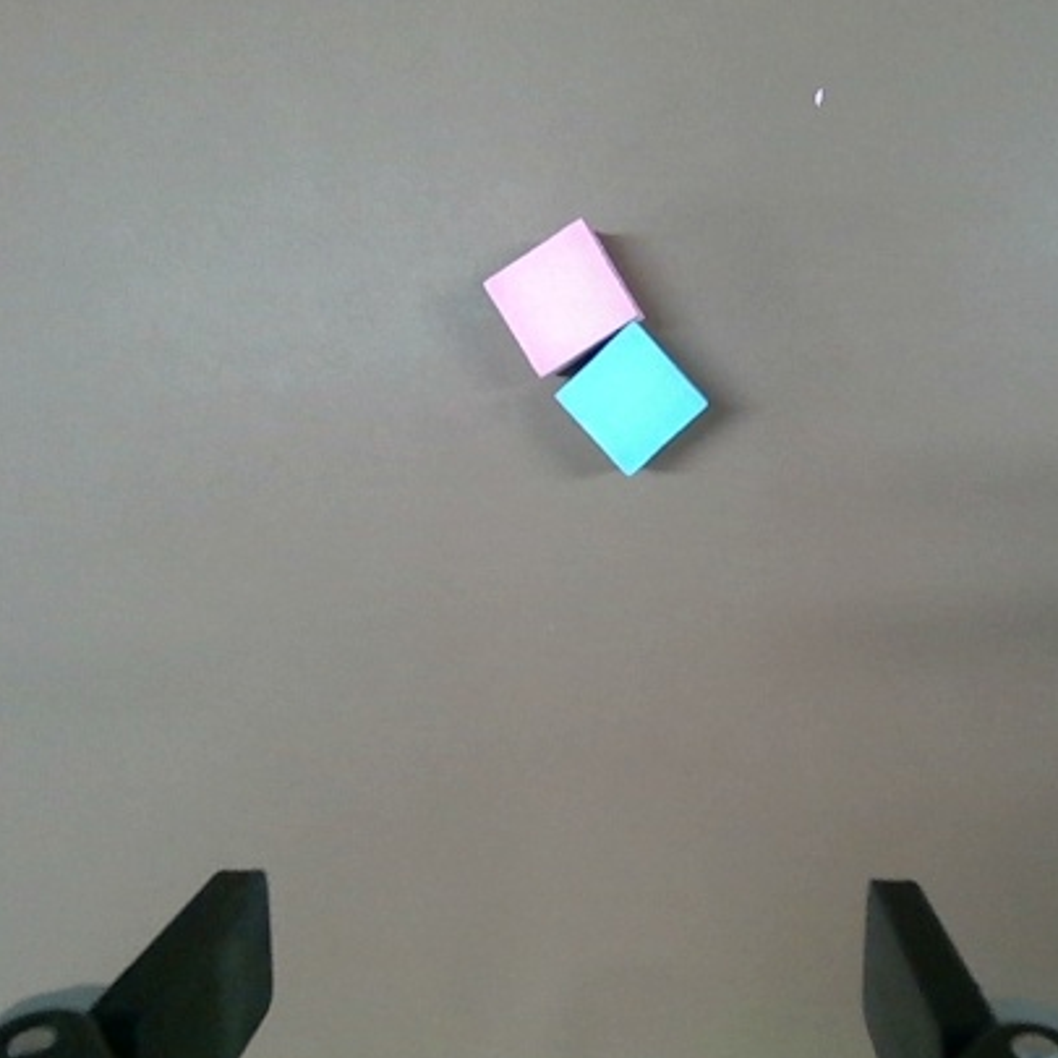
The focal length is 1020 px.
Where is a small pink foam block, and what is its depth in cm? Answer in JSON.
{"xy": [562, 301], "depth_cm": 54.2}
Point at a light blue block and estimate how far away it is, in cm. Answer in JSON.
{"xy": [633, 400], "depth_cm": 54.9}
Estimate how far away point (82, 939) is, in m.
0.70
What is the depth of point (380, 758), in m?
0.66
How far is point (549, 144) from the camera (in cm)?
58.2
